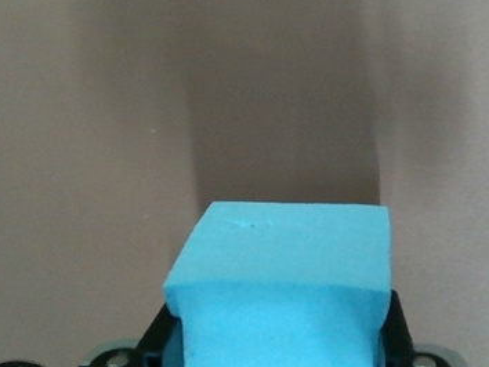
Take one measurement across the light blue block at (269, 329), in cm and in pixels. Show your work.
True size ≈ 5.1 cm
Endpoints: (181, 329), (381, 329)
Size in the image = 381 - 181 = 200 px
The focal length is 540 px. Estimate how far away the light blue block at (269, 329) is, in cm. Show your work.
Distance = focal length · true size / size in the image = 540 · 5.1 / 200 = 13.8 cm
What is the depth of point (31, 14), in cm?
21.9
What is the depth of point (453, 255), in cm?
19.6
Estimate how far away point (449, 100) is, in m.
0.185
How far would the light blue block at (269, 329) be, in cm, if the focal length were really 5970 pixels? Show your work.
Distance = focal length · true size / size in the image = 5970 · 5.1 / 200 = 152.2 cm
